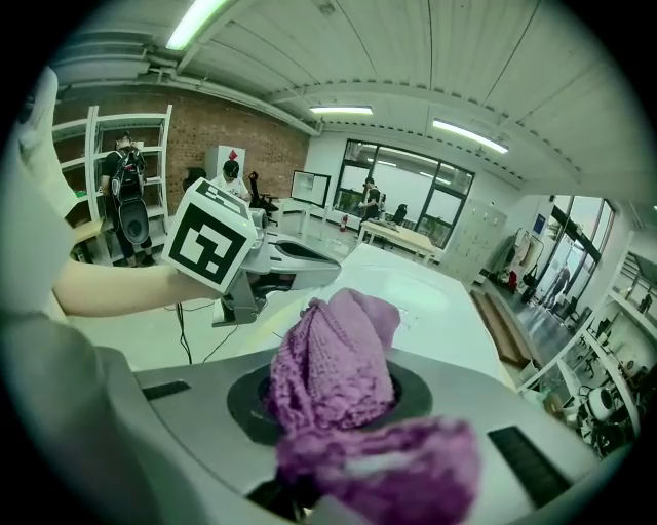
Measured from the camera, point x=475, y=238 is 2.69 metres away.
distance from point x=254, y=146 to point x=448, y=209 is roughly 4.99 metres
From where the picture was taken, point x=416, y=204 is about 3.77 metres away.
Comparing point x=315, y=140 and point x=459, y=240, the smaller distance from the camera belongs to point x=459, y=240.
The depth of point x=448, y=209 is 3.41 metres.
Ranking point x=407, y=152 and point x=254, y=146 by depth, the farther comes out as point x=407, y=152.
